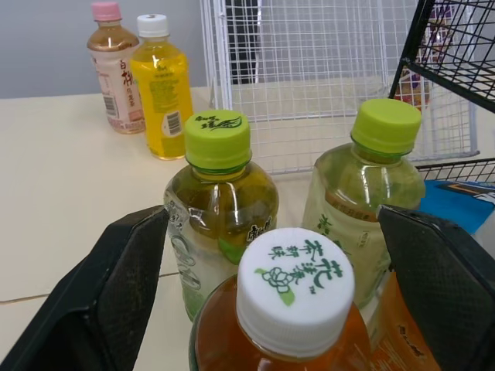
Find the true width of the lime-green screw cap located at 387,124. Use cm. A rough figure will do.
about 3 cm
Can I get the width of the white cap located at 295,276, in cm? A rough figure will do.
about 3 cm
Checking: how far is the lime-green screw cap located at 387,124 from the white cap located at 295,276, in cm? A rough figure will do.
about 10 cm
